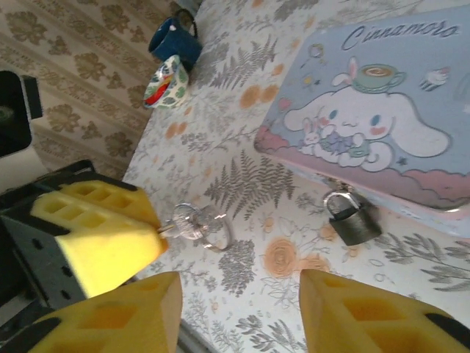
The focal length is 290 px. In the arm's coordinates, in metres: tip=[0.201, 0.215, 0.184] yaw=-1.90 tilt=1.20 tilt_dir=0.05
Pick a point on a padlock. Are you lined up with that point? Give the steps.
Padlock: pixel (353, 223)
Where the gripper would land if lowered straight down: (412, 327)
Gap right in the image ≈ -0.010 m
Gap up in the image ≈ 0.073 m
Image right, in the arm's axes = (cos(yaw), sin(yaw)) = (cos(-1.90), sin(-1.90)) = (-0.323, -0.946)
Image up, in the arm's axes = (-sin(yaw), cos(yaw)) = (0.946, -0.323)
Move = gap right × image right + gap up × image up = -0.010 × (-0.323, -0.946) + 0.073 × (0.946, -0.323) = (0.072, -0.014) m
Goal = tip + move = (0.201, 0.215) + (0.072, -0.014) = (0.273, 0.201) m
Distance to move = √(0.072² + (-0.014)²) = 0.073 m
Lined up (within 0.02 m)? 0.073 ≥ 0.02, so no
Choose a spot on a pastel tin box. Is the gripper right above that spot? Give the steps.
Pastel tin box: pixel (369, 112)
Where the gripper would land if lowered straight down: (412, 327)
Gap right in the image ≈ 0.040 m (as if seen from straight overhead; perspective puts the point's pixel left of the landing spot)
Gap up in the image ≈ 0.122 m
Image right, in the arm's axes = (cos(yaw), sin(yaw)) = (cos(-1.90), sin(-1.90)) = (-0.323, -0.946)
Image up, in the arm's axes = (-sin(yaw), cos(yaw)) = (0.946, -0.323)
Move = gap right × image right + gap up × image up = 0.040 × (-0.323, -0.946) + 0.122 × (0.946, -0.323) = (0.102, -0.077) m
Goal = tip + move = (0.201, 0.215) + (0.102, -0.077) = (0.303, 0.138) m
Distance to move = √(0.102² + (-0.077)²) = 0.128 m
Lined up (within 0.02 m)? 0.128 ≥ 0.02, so no
